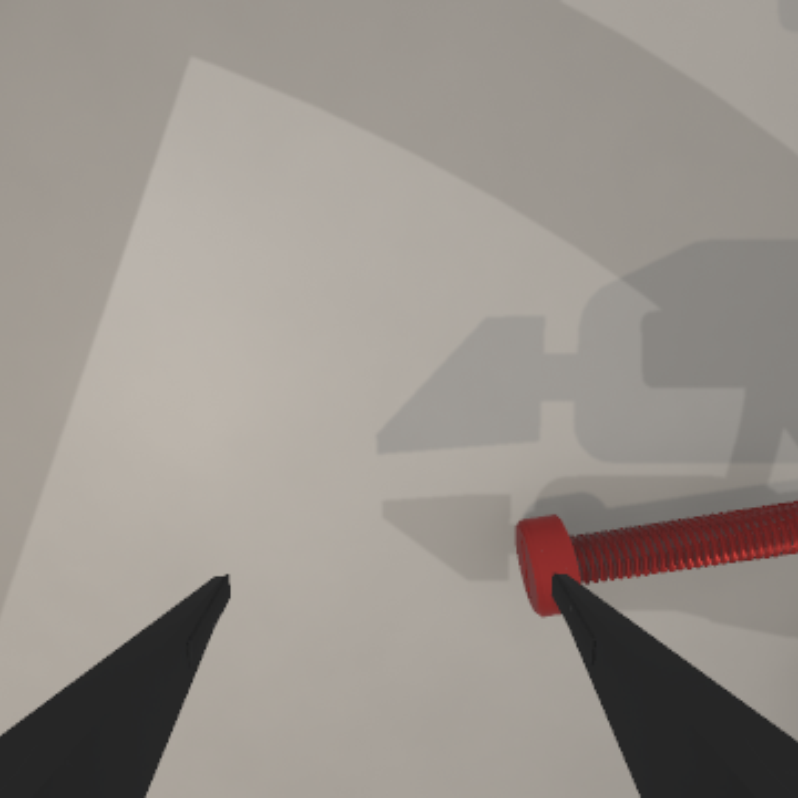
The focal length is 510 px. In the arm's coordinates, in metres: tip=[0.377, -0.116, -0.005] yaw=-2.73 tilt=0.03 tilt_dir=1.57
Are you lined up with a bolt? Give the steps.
Bolt: pixel (666, 546)
Where the gripper would land: (392, 479)
Error right in the image ≈ 0.107 m
Error up in the image ≈ -0.017 m
Image right, in the arm's axes = (cos(yaw), sin(yaw)) = (cos(-2.73), sin(-2.73)) = (-0.916, -0.400)
Image up, in the arm's axes = (-sin(yaw), cos(yaw)) = (0.400, -0.916)
Move = error right × image right + error up × image up = 0.107 × (-0.916, -0.400) + (-0.017) × (0.400, -0.916) = (-0.105, -0.027) m
Target = tip + move = (0.377, -0.116) + (-0.105, -0.027) = (0.272, -0.143) m
Length of the move = √((-0.105)² + (-0.027)²) = 0.108 m
Lined up (within 0.02 m)? 0.108 ≥ 0.02, so no
